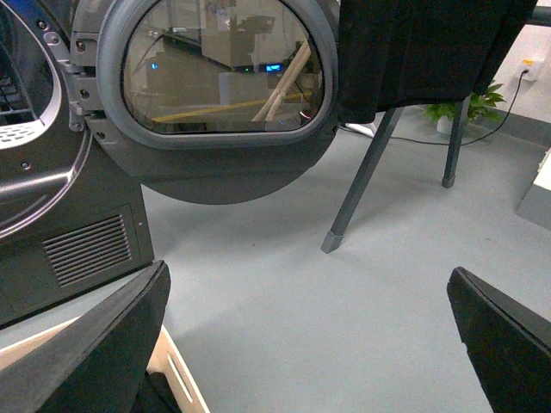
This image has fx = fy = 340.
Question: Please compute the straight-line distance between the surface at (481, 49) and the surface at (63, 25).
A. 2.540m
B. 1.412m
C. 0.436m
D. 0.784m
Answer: D.

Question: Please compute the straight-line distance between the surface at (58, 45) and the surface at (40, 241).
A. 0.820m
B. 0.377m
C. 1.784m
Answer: B.

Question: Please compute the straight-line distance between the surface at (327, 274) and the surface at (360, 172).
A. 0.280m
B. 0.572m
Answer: A.

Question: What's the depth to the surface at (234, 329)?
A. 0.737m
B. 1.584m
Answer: A.

